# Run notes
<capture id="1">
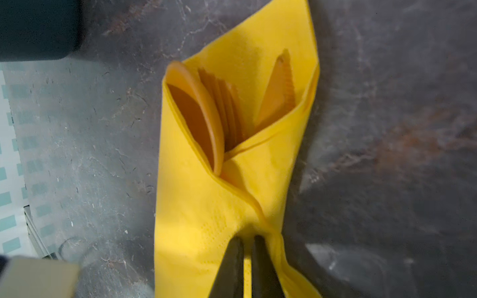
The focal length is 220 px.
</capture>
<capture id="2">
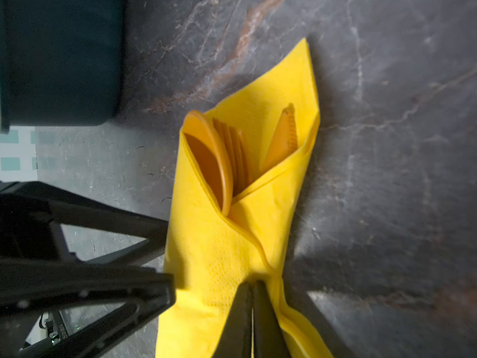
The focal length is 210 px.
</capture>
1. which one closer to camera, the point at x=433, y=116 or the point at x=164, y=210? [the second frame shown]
the point at x=433, y=116
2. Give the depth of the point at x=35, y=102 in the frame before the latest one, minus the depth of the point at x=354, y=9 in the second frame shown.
260 millimetres
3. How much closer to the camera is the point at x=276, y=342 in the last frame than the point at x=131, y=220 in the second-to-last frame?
124 millimetres
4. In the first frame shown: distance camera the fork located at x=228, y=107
88 millimetres
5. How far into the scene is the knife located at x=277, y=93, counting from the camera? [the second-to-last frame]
75 millimetres
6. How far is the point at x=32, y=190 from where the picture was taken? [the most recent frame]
116 millimetres
